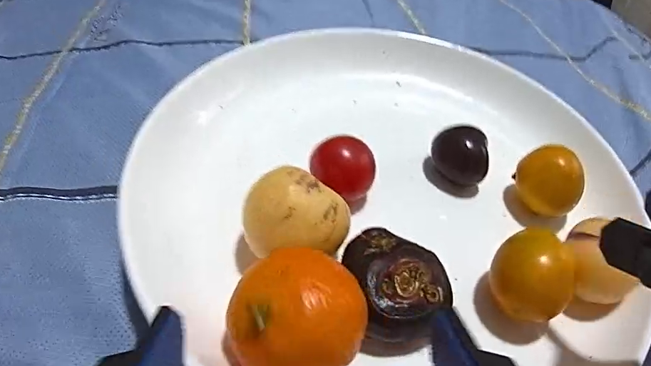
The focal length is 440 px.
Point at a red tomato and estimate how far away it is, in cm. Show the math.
Location: (342, 164)
Endpoints: (320, 142), (371, 187)
Size in the image = √((371 − 320)² + (187 − 142)²) = 68 px
Real size ≈ 3.0 cm
Depth = focal length × real size / size in the image = 440 × 3.0 / 68 = 19.4 cm
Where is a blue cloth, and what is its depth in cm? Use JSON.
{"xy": [27, 91], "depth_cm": 27.4}
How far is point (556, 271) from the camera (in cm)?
14.7
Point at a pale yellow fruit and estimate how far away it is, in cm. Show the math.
Location: (294, 214)
Endpoints: (241, 212), (349, 209)
Size in the image = √((349 − 241)² + (212 − 209)²) = 108 px
Real size ≈ 4.0 cm
Depth = focal length × real size / size in the image = 440 × 4.0 / 108 = 16.3 cm
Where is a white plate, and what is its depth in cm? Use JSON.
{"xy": [284, 77], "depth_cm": 25.5}
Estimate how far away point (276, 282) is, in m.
0.128
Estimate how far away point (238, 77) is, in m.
0.239
